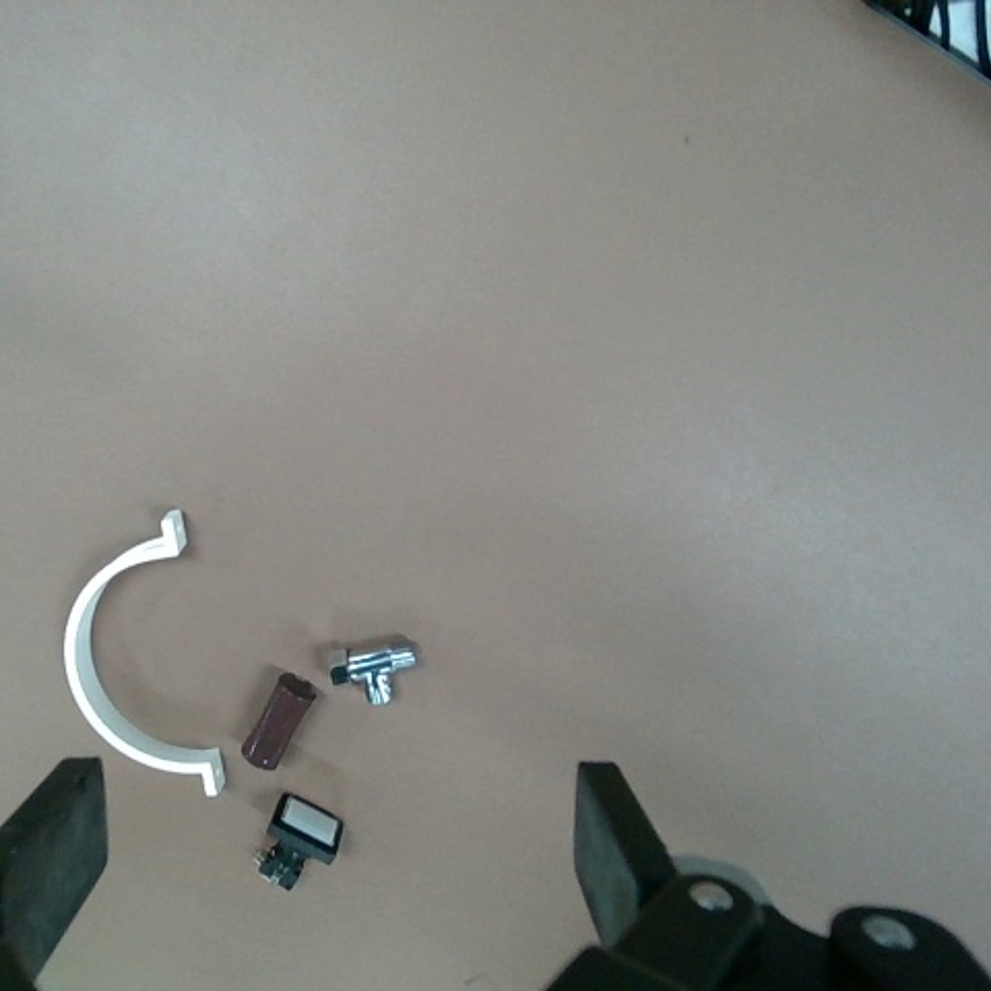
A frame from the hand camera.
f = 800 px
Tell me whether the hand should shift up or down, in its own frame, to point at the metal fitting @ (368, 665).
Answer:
down
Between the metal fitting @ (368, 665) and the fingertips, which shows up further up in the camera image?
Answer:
the metal fitting @ (368, 665)
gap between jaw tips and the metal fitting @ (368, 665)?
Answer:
0.377 m
